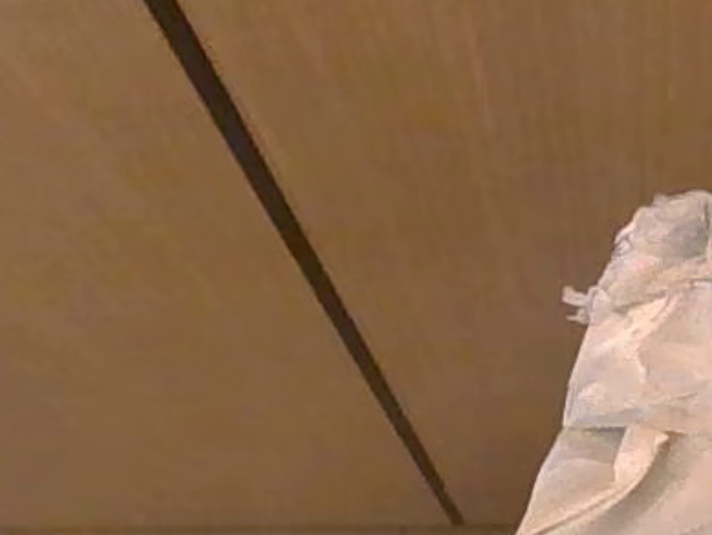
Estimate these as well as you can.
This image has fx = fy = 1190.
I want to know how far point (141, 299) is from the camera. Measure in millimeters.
437 millimeters
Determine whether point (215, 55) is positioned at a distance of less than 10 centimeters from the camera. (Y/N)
N
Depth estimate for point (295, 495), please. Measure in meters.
0.668 meters
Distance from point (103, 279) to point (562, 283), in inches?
6.1 inches
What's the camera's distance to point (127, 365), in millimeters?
499 millimeters
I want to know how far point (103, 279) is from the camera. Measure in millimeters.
427 millimeters
